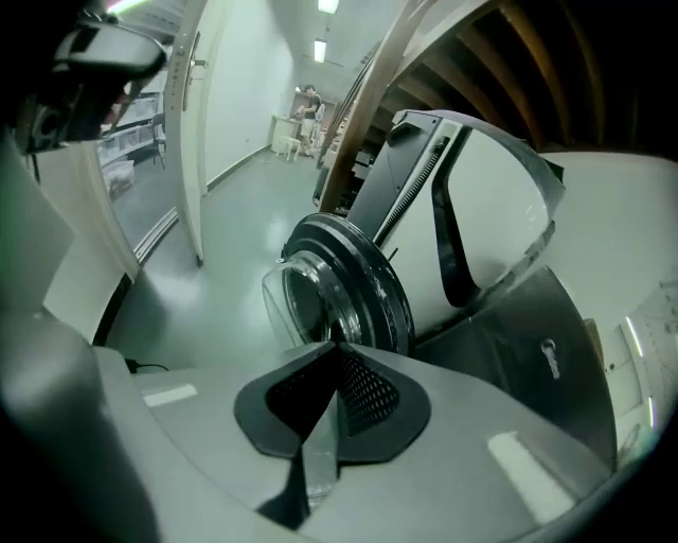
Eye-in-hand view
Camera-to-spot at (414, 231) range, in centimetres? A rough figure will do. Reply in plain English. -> The spot at (414, 231) sits 45 centimeters from the camera.
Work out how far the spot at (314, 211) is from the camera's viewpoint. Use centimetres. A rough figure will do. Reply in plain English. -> The distance from the camera to the spot at (314, 211) is 167 centimeters.
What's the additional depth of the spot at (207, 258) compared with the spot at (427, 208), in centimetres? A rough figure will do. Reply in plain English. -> Compared with the spot at (427, 208), the spot at (207, 258) is farther from the lens by 45 centimeters.
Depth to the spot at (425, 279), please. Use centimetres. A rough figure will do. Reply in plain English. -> Measured from the camera, the spot at (425, 279) is 44 centimeters away.
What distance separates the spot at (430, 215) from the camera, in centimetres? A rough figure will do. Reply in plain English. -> The spot at (430, 215) has a depth from the camera of 41 centimeters.
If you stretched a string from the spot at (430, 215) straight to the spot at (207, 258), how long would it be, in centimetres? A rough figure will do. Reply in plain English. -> The real-world distance between the spot at (430, 215) and the spot at (207, 258) is approximately 120 centimeters.
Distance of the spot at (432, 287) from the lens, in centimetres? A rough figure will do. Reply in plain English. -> Measured from the camera, the spot at (432, 287) is 43 centimeters away.
